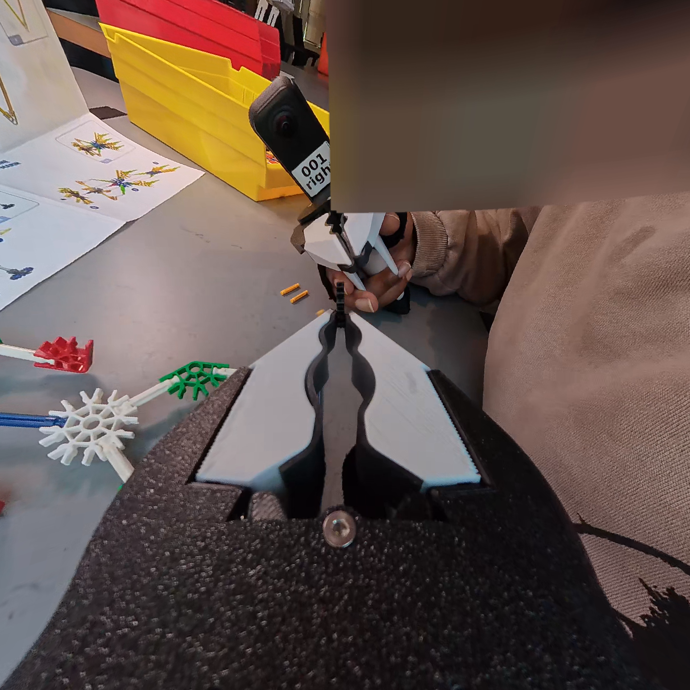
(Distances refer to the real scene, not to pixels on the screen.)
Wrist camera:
Checking: how far is pixel (311, 414) from pixel (352, 333)? Answer in a sentence.
The 3D distance between pixel (311, 414) and pixel (352, 333) comes to 2.0 in.
depth from camera for pixel (186, 330)
Answer in a sentence.
The depth of pixel (186, 330) is 8.6 in.
If I'm looking through this camera, how far away is pixel (379, 601)? Answer in a sentence.
The distance between the lens and pixel (379, 601) is 1.7 in.
What's the range from the camera to pixel (325, 389)? Answer in a sentence.
In camera coordinates, pixel (325, 389) has a depth of 8.8 in.
Farther one, pixel (352, 333) or pixel (257, 306)? Answer in a sentence.
Of pixel (352, 333) and pixel (257, 306), the camera is farther from pixel (257, 306).
